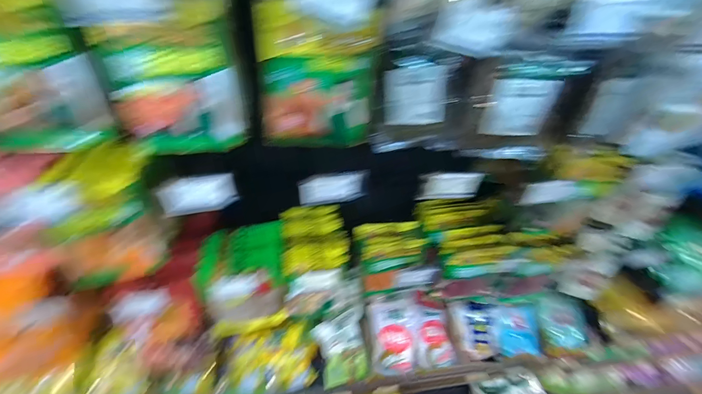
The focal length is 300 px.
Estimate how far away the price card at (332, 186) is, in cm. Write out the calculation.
Edges: (298, 191), (364, 184)
True size ≈ 9.6 cm
Apparent size = √((364 - 298)² + (191 - 184)²) = 66 px
Depth = focal length · true size / apparent size = 300 · 9.6 / 66 = 43.6 cm
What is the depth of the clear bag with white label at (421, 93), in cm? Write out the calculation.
Edges: (414, 45), (414, 147)
True size ≈ 16.9 cm
Apparent size = 147 - 45 = 102 px
Depth = focal length · true size / apparent size = 300 · 16.9 / 102 = 49.7 cm
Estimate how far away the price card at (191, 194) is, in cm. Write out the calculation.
Edges: (158, 199), (236, 187)
True size ≈ 10.5 cm
Apparent size = √((236 - 158)² + (199 - 187)²) = 79 px
Depth = focal length · true size / apparent size = 300 · 10.5 / 79 = 39.9 cm
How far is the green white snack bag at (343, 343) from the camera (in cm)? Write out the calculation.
Edges: (339, 314), (355, 382)
True size ≈ 21.2 cm
Apparent size = √((355 - 339)² + (382 - 314)²) = 70 px
Depth = focal length · true size / apparent size = 300 · 21.2 / 70 = 90.9 cm
